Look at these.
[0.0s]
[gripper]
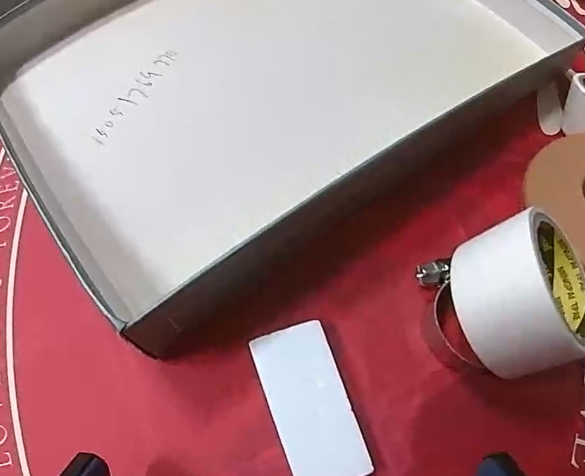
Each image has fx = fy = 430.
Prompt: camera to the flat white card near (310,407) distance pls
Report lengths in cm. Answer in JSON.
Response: {"answer_cm": 11.9}

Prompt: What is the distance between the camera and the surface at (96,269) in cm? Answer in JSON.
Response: {"answer_cm": 14.3}

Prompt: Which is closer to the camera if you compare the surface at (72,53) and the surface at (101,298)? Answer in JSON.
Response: {"answer": "surface at (101,298)"}

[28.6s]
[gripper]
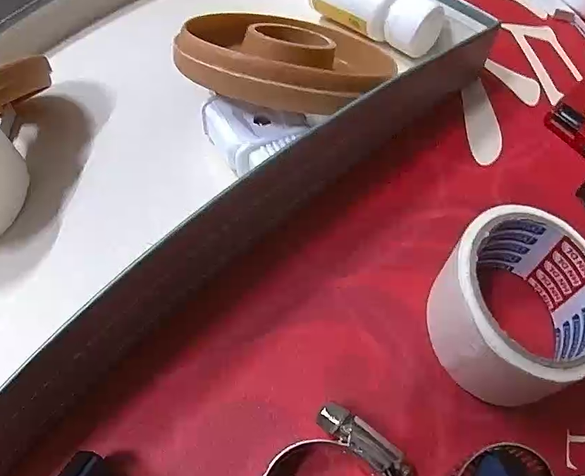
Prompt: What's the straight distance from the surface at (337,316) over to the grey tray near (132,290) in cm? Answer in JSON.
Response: {"answer_cm": 6.0}

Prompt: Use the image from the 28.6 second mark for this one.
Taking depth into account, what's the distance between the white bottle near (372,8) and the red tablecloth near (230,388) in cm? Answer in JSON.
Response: {"answer_cm": 17.5}

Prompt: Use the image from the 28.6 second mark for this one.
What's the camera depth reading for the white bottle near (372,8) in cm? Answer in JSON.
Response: {"answer_cm": 18.3}

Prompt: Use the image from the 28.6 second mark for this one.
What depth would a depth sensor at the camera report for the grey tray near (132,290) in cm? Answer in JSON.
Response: {"answer_cm": 10.1}

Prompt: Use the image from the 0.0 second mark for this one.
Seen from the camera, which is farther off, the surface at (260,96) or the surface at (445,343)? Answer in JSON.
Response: {"answer": "surface at (260,96)"}

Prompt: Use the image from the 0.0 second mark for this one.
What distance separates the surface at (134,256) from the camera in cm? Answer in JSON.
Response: {"answer_cm": 14.7}

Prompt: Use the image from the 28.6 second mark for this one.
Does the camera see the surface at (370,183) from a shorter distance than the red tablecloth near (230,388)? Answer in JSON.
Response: {"answer": false}

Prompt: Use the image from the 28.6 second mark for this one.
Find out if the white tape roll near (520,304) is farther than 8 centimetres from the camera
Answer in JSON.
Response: {"answer": true}

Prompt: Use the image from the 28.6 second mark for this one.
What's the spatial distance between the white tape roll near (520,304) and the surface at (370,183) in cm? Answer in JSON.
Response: {"answer_cm": 6.7}

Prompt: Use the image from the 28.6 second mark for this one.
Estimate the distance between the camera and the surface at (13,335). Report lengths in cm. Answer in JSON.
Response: {"answer_cm": 11.8}

